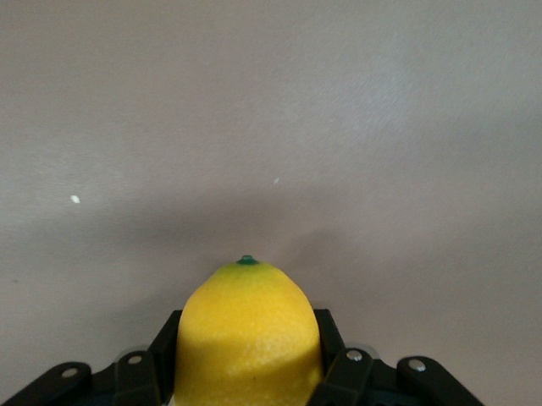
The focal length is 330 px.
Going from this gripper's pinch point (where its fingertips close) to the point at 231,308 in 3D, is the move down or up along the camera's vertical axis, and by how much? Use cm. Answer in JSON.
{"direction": "up", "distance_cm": 2.0}

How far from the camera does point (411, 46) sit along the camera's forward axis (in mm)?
175

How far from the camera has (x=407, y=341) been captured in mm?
195

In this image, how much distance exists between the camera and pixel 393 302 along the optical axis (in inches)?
7.56

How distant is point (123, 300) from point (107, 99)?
0.382ft

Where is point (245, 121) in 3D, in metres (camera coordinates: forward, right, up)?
(0.181, -0.015, 0.046)

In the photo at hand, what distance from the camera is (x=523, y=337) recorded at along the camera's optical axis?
0.194m

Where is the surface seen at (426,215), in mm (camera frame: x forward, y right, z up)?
(186, 87, -6)

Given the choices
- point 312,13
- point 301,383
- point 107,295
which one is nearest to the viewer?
point 301,383

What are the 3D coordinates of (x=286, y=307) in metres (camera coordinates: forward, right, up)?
(0.129, 0.005, -0.041)

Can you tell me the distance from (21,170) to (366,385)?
206 mm

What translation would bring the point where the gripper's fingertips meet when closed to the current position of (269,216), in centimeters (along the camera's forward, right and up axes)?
(2.3, 0.9, 5.3)

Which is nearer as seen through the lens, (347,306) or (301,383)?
(301,383)

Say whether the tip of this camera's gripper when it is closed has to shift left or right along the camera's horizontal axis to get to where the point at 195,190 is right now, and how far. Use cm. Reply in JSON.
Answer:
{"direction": "left", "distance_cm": 3.3}

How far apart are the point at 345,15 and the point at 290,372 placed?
17.3cm

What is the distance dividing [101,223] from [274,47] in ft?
0.456

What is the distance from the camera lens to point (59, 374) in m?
0.102

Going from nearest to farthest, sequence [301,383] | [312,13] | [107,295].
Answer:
[301,383] → [312,13] → [107,295]

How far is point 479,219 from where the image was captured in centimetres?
18.6

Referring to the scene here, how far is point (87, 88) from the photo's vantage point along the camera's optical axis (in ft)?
0.588

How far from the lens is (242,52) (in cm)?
17.6

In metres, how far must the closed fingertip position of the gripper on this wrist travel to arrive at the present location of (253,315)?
0.045

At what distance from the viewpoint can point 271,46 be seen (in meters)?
0.176

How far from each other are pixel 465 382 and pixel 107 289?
223 millimetres

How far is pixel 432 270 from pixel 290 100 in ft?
0.417

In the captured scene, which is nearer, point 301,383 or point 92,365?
point 301,383

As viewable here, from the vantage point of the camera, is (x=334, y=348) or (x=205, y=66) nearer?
(x=334, y=348)
